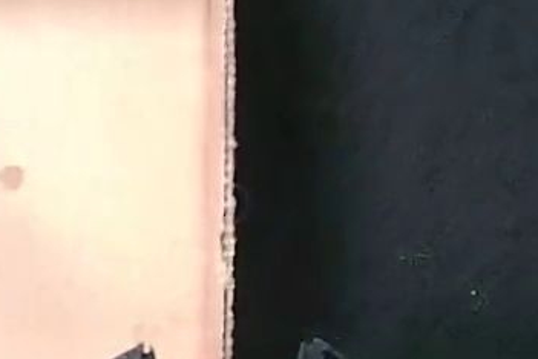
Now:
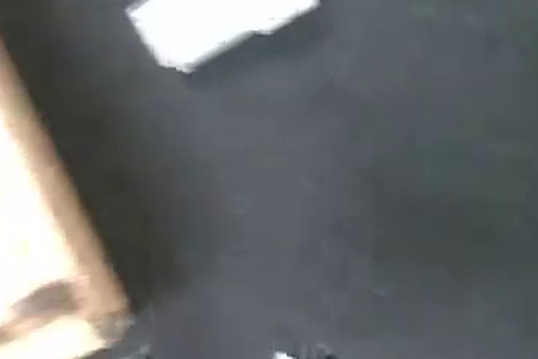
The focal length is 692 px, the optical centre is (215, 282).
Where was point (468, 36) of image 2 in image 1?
out of view
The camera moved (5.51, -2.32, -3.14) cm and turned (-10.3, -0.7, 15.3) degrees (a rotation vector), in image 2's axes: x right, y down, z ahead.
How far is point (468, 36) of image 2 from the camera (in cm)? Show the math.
In image 1: out of view, so can't triangulate
Estimated depth ≈ 20.0 cm
